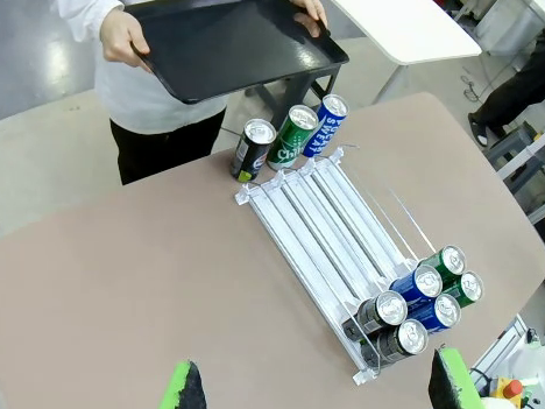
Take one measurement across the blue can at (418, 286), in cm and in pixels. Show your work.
Real size ≈ 5.2 cm
Opposite edges: (409, 273), (428, 302)
Size in pixels = sqrt((428 - 409)^2 + (302 - 273)^2) = 35 px
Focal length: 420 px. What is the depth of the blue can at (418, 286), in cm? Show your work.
Depth = focal length * real size / size in pixels = 420 * 5.2 / 35 = 62.4 cm
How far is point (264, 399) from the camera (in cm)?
59.9
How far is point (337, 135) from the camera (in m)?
0.870
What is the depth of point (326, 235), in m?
0.747
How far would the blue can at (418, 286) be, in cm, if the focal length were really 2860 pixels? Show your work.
Depth = focal length * real size / size in pixels = 2860 * 5.2 / 35 = 424.9 cm
